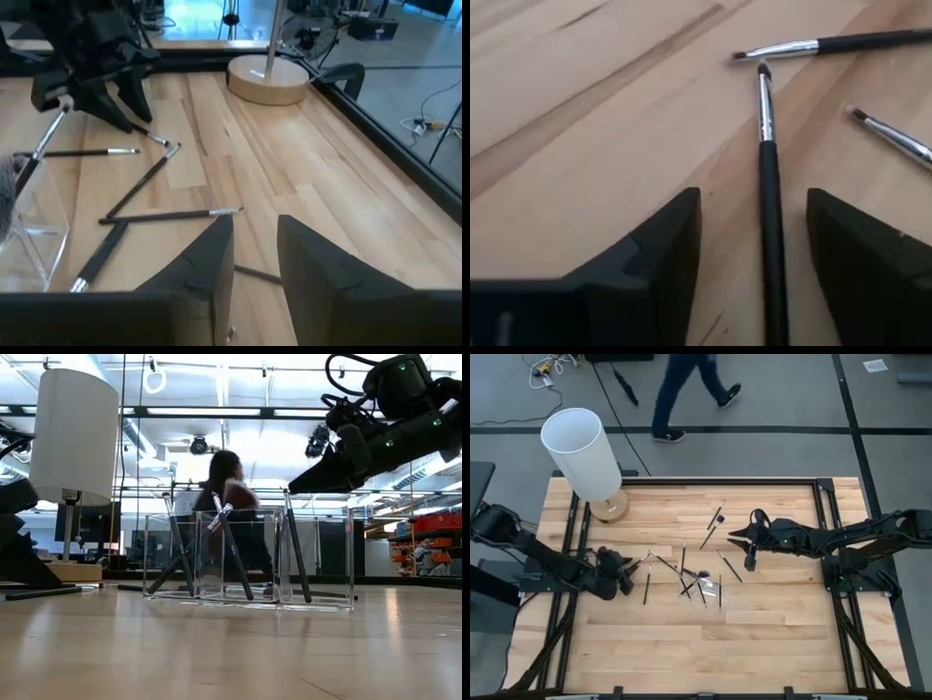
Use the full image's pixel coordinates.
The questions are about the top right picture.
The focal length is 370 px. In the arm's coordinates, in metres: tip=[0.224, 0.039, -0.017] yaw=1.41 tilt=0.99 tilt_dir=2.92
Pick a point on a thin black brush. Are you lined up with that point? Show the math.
Thin black brush: pixel (770, 219)
Where the gripper would land if lowered vertically: (756, 208)
Error right in the picture ≈ 0.004 m
Error up in the picture ≈ -0.003 m
Picture right, in the arm's axes = (cos(yaw), sin(yaw)) = (cos(1.41), sin(1.41)) = (0.160, 0.987)
Picture up, in the arm's axes = (-sin(yaw), cos(yaw)) = (-0.987, 0.160)
Move = error right × picture right + error up × picture up = 0.004 × (0.160, 0.987) + (-0.003) × (-0.987, 0.160) = (0.004, 0.003) m
Target = tip + move = (0.224, 0.039) + (0.004, 0.003) = (0.228, 0.042) m
Distance to move = √(0.004² + 0.003²) = 0.005 m
Lined up (within 0.02 m)? 0.005 < 0.02, so yes
